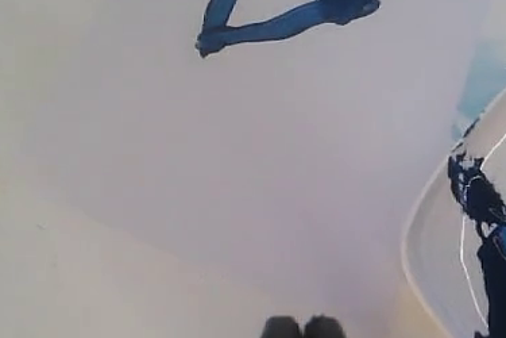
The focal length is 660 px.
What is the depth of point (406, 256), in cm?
33.2
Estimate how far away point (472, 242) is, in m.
0.365
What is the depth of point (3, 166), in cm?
32.8
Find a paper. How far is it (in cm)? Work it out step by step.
Pixel: (273, 164)
Opposite edges: (110, 5), (451, 134)
Size in pixels = √((451 - 110)² + (134 - 5)²) = 365 px
Actual size ≈ 20.9 cm
Distance = focal length · actual size / size in pixels = 660 · 20.9 / 365 = 37.8 cm
